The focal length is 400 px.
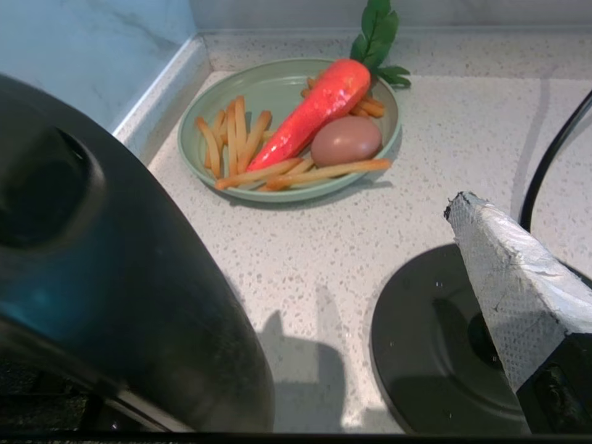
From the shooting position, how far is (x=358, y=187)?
12.87 inches

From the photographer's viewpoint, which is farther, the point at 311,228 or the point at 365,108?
the point at 365,108

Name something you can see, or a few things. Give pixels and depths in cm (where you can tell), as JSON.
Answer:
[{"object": "green plate", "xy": [264, 83], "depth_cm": 41.5}, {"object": "electric kettle", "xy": [53, 264]}]

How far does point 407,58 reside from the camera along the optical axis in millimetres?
403

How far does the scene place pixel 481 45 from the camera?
387mm

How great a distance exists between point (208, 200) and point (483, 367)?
9.13 inches

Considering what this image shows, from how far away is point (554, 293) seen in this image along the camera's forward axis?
0.277 ft

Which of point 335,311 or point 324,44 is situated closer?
point 335,311

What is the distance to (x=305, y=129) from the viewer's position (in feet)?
1.110

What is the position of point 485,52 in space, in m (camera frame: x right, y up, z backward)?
(0.177, 0.160, -0.388)

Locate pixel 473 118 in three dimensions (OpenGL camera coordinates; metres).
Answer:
(0.155, 0.091, -0.363)

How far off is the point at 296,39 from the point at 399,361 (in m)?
0.337

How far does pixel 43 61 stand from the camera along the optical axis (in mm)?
268

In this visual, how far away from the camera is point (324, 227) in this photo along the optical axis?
12.04 inches

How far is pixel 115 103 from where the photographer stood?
34.6cm

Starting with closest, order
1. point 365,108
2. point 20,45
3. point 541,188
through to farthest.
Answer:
point 20,45 → point 541,188 → point 365,108

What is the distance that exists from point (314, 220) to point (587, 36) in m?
0.298

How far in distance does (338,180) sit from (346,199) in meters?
0.030
